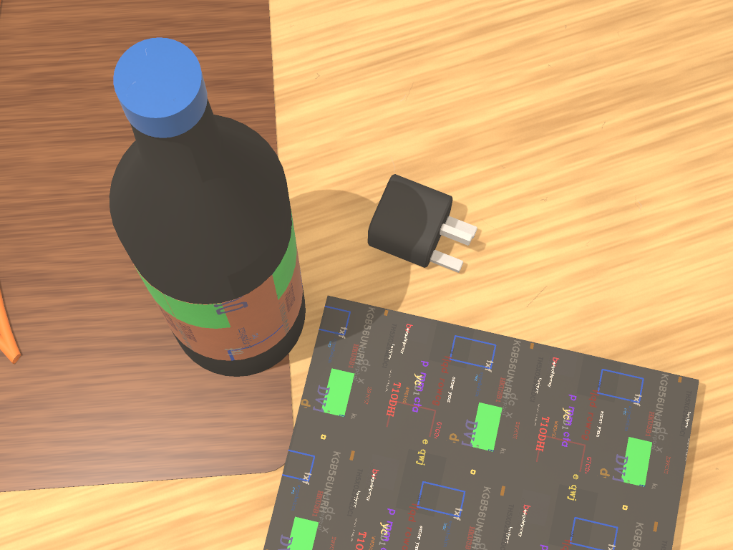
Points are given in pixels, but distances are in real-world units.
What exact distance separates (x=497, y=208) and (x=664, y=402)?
0.15 m

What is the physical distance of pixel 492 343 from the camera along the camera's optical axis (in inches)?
27.59

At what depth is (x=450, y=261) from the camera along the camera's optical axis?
0.72 m

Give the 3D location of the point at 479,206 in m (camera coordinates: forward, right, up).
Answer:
(0.742, 0.066, 0.040)

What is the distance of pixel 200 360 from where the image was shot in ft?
2.27

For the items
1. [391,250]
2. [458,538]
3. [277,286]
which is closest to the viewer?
[277,286]

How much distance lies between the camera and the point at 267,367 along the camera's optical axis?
2.324 ft

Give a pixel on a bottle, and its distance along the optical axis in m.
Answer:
(205, 216), 0.504 m

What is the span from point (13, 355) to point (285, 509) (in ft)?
0.57

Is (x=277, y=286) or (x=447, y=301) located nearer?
(x=277, y=286)

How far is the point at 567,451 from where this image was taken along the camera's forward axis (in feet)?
2.24

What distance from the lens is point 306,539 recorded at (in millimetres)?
670

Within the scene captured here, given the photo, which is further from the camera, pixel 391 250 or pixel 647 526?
pixel 391 250

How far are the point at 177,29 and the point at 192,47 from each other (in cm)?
1.5

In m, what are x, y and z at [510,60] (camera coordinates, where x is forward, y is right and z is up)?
(0.770, 0.087, 0.129)

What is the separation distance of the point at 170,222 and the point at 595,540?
0.30 meters

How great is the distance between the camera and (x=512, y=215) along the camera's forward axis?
74.1 centimetres

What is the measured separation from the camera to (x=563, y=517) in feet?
2.21
